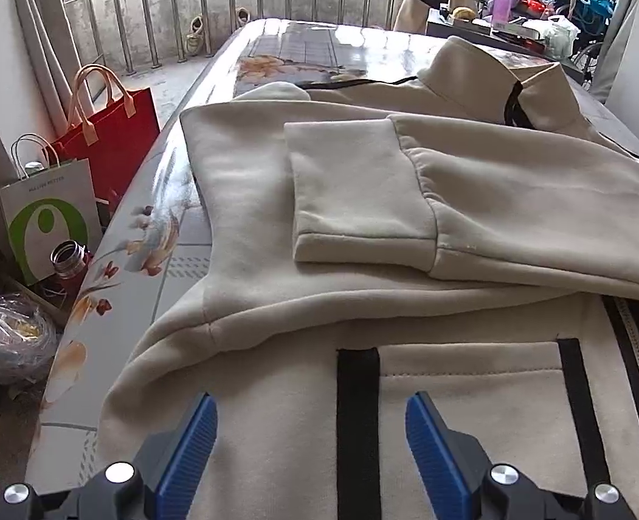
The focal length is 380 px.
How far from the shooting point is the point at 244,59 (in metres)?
0.379

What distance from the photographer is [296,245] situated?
0.523ft

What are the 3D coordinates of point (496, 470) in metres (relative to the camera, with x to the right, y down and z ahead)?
(0.041, 0.046, 0.068)

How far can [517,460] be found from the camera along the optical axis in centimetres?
11.4

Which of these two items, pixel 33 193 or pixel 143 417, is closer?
pixel 143 417

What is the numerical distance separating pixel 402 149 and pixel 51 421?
225 millimetres

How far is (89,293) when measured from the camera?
169 mm

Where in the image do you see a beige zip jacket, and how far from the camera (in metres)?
[459,405], 0.131 metres

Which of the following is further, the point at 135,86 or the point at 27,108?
the point at 135,86

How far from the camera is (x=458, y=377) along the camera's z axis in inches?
5.42

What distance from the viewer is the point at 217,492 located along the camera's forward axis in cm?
10.3

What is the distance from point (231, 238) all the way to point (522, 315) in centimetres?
13.7

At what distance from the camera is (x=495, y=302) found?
0.155 metres

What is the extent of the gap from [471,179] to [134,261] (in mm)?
183

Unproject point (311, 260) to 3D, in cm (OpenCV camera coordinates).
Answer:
(-0.3, 0.0, 15.9)

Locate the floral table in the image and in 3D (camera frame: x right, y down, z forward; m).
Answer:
[161,264], at (-0.078, 0.001, 0.175)

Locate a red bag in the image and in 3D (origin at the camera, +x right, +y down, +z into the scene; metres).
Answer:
(112, 124), at (-0.549, -0.384, 0.855)

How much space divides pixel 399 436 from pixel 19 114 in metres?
0.991

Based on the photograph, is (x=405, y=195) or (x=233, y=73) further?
(x=233, y=73)

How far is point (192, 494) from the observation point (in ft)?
0.264
